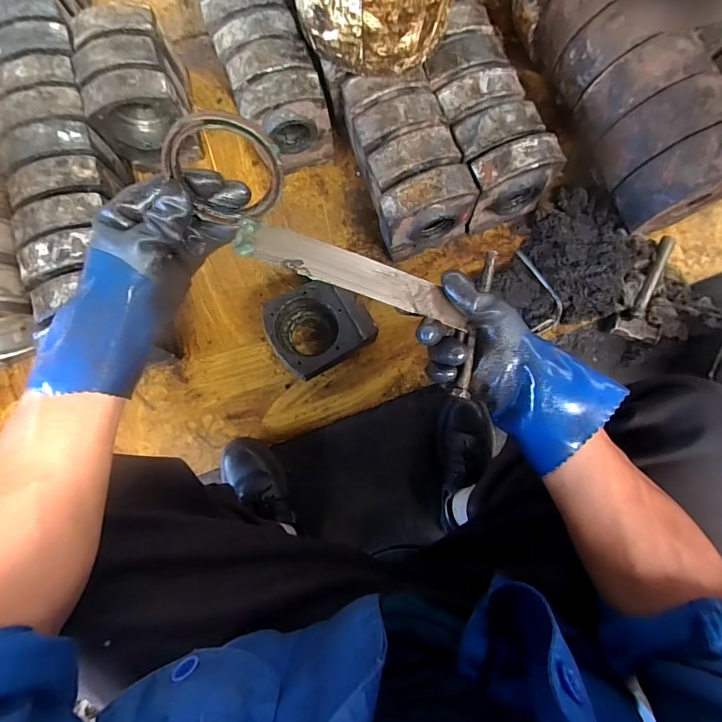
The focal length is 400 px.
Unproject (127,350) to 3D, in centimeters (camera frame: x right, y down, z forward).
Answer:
(-18.3, -0.8, 32.3)

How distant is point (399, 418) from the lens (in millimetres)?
787

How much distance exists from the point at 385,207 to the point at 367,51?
238 millimetres

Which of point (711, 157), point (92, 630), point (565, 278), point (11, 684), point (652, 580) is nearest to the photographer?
point (11, 684)

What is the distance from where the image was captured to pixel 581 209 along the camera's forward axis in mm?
783

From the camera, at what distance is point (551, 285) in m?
0.770

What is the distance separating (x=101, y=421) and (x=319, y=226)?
633 mm

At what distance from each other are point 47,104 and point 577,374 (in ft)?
3.131

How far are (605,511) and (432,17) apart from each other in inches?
28.16

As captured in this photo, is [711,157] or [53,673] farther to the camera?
[711,157]

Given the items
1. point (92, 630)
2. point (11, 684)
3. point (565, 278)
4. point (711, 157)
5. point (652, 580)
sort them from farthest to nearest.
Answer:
1. point (565, 278)
2. point (711, 157)
3. point (92, 630)
4. point (652, 580)
5. point (11, 684)

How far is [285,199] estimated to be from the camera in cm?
85.5

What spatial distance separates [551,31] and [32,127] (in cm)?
95.3

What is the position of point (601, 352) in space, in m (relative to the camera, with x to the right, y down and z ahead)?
(0.493, -0.018, 0.786)

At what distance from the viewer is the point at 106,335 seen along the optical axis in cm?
31.2

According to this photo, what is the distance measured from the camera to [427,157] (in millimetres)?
654

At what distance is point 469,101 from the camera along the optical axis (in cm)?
67.6

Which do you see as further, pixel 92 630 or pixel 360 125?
pixel 360 125

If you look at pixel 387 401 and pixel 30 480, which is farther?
pixel 387 401

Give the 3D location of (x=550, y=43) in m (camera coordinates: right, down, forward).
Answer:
(0.368, -0.615, 0.739)

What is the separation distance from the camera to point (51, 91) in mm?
728

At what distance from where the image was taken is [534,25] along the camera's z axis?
757 mm

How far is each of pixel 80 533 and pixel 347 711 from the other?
0.784ft
